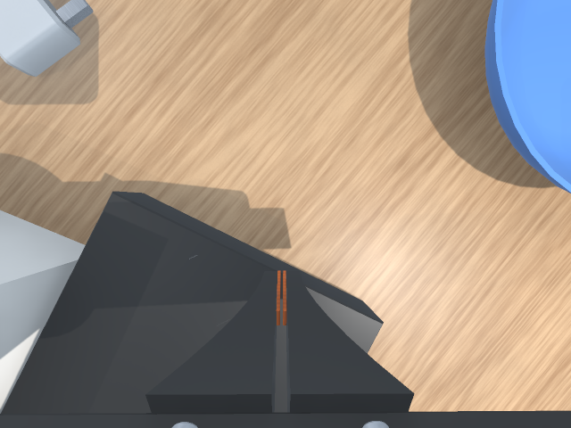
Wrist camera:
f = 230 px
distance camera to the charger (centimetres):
10.9
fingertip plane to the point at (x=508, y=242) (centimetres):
4.8
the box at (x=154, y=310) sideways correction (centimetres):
left 6.0
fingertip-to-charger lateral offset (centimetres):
left 11.5
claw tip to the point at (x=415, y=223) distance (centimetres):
9.7
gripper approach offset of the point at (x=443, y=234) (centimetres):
4.7
